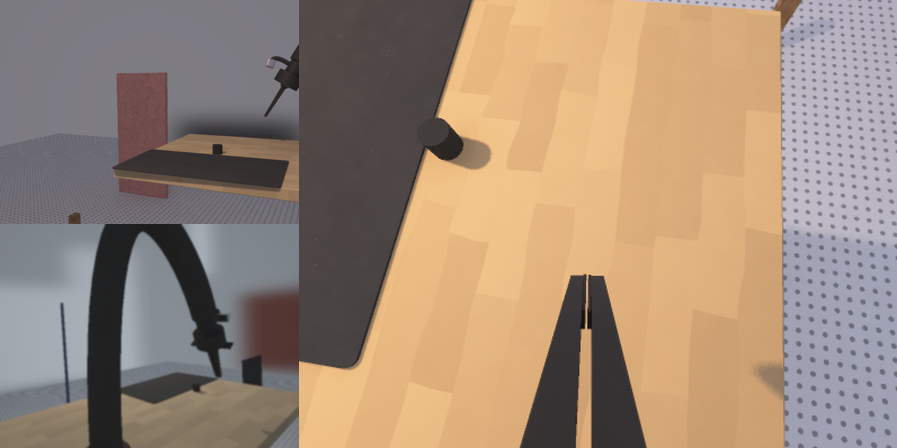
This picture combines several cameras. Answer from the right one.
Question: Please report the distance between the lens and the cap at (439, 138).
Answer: 25 centimeters

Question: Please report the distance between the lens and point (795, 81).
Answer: 134 centimeters

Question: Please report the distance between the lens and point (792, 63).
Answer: 136 centimeters

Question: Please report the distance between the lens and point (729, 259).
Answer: 25 centimeters

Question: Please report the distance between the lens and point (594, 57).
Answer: 30 centimeters

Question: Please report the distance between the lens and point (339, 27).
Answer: 32 centimeters

